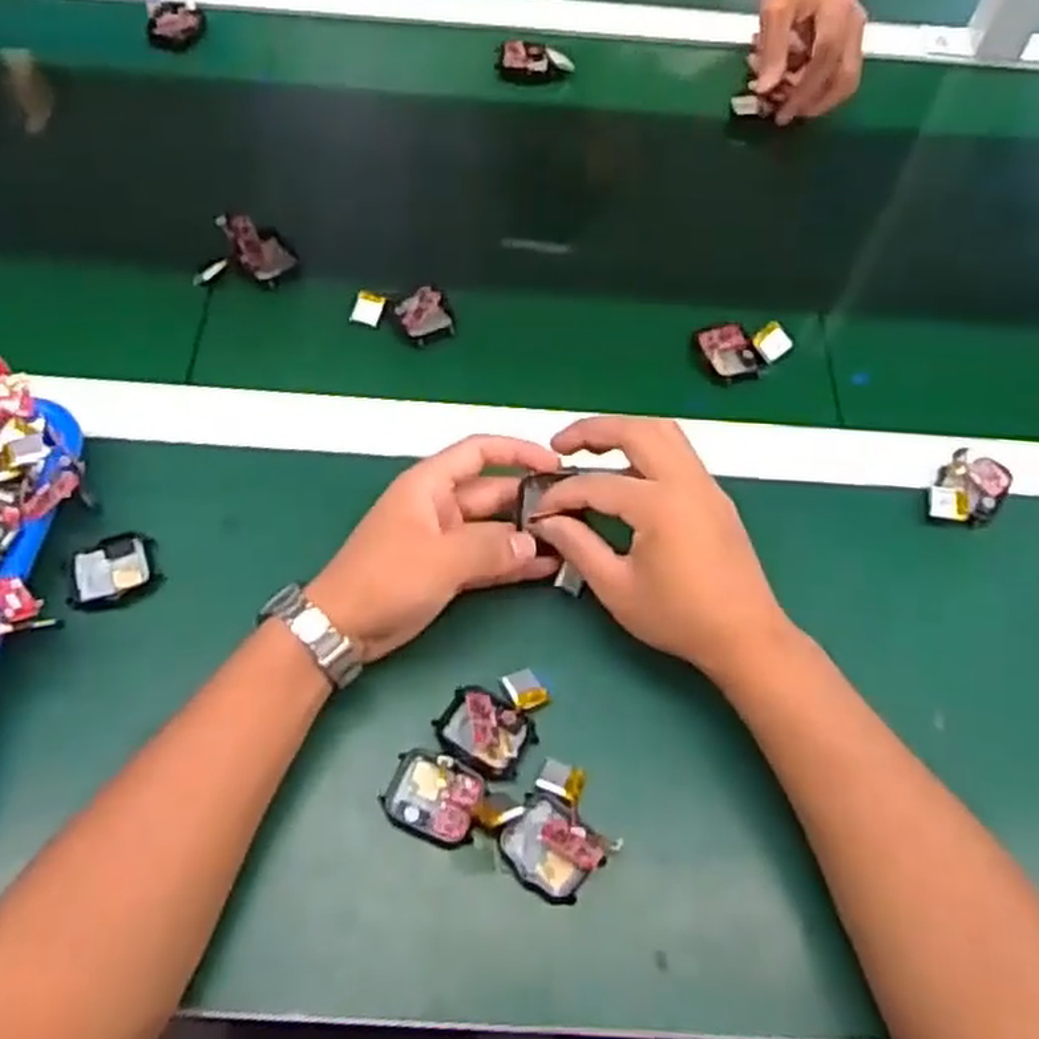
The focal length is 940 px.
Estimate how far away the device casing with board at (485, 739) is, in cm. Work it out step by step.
Opposite edges: (433, 720), (515, 774)
Real size: about 5.0 cm
Apparent size = sqrt((515 - 433)^2 + (774 - 720)^2) = 98 px
Distance from the camera = focal length * real size / apparent size = 940 * 5.0 / 98 = 48.0 cm
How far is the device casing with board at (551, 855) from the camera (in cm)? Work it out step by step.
Opposite edges: (500, 830), (576, 897)
Real size: about 4.8 cm
Apparent size = sqrt((576 - 500)^2 + (897 - 830)^2) = 101 px
Distance from the camera = focal length * real size / apparent size = 940 * 4.8 / 101 = 44.7 cm
